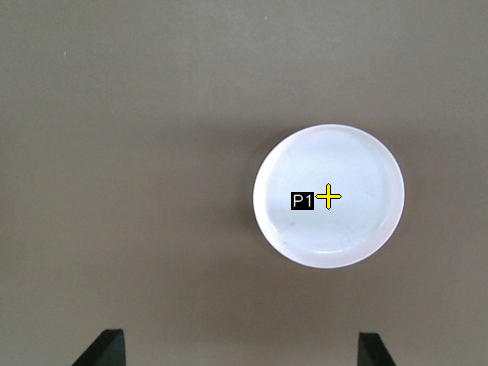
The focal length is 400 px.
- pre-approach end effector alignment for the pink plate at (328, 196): right 8.7 cm; up 2.1 cm
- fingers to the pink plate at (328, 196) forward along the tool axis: 34.6 cm
